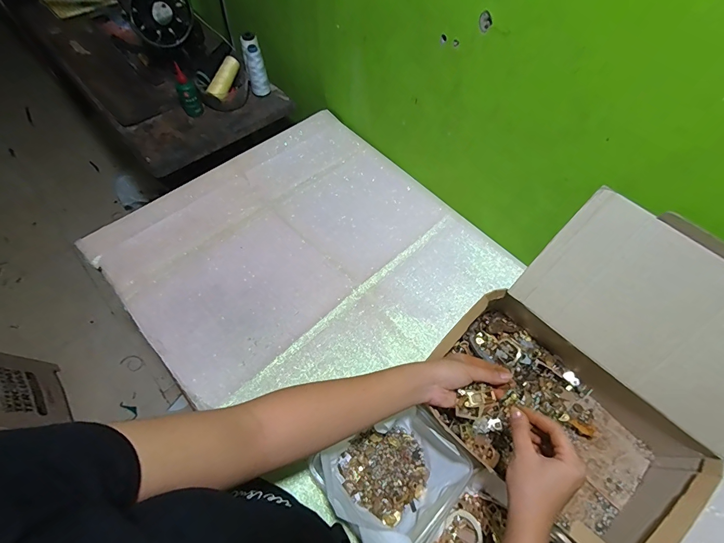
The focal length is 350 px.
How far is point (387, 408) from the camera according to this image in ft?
1.357

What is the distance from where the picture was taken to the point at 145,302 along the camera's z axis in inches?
25.00

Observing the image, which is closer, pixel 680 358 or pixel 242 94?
pixel 680 358

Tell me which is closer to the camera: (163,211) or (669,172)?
(669,172)

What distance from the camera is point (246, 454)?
0.308 meters

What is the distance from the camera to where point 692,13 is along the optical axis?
349mm

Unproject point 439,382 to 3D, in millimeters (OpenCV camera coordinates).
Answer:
(96, 137, 437)

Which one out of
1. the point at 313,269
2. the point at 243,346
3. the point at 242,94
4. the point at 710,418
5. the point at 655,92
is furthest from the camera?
the point at 242,94

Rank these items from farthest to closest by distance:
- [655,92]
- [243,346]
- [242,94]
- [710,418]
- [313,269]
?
[242,94] > [313,269] > [243,346] > [710,418] > [655,92]

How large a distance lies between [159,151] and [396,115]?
547mm

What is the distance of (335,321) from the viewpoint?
62.0cm

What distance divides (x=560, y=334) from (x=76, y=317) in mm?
1728

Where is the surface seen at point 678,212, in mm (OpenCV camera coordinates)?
(381, -71, 426)

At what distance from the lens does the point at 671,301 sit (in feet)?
1.470

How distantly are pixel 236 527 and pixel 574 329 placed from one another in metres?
0.463

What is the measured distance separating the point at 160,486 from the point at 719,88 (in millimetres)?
599

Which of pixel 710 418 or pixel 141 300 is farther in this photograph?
pixel 141 300

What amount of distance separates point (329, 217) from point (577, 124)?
0.453m

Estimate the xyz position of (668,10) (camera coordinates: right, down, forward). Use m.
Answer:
(0.311, -0.265, 0.359)

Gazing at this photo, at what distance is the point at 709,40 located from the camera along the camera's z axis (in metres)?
0.349

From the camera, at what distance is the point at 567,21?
16.53 inches

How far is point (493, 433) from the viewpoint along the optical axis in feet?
1.597

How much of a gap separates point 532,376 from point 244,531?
0.442 metres
